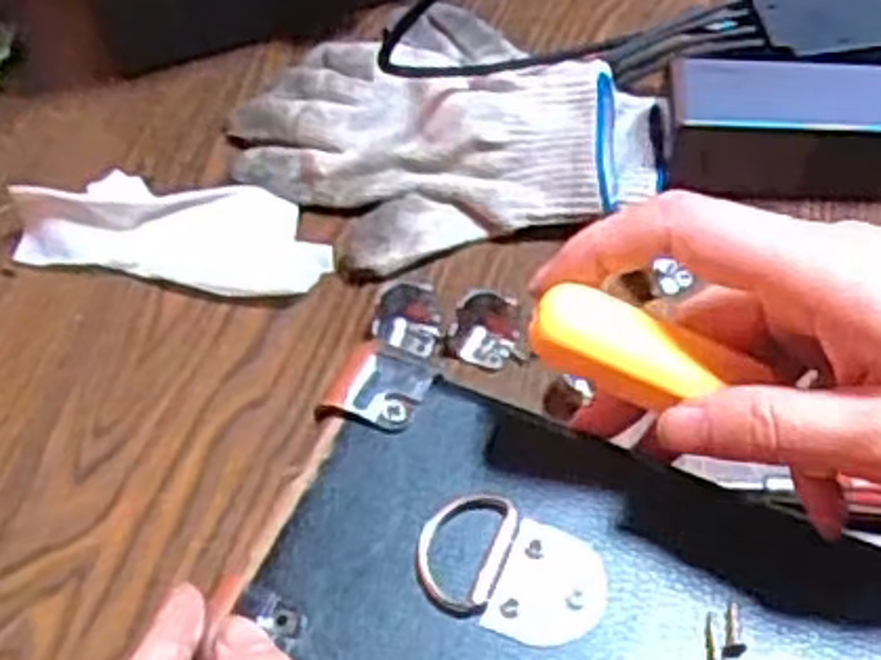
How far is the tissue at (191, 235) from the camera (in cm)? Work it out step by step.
Edges: (17, 217), (332, 252)
True size ≈ 15.4 cm
Size in the image = sqrt((332 - 17)^2 + (252 - 217)^2) = 317 px
Focal length ≈ 1200 px
Distance = focal length * true size / size in the image = 1200 * 15.4 / 317 = 58.3 cm
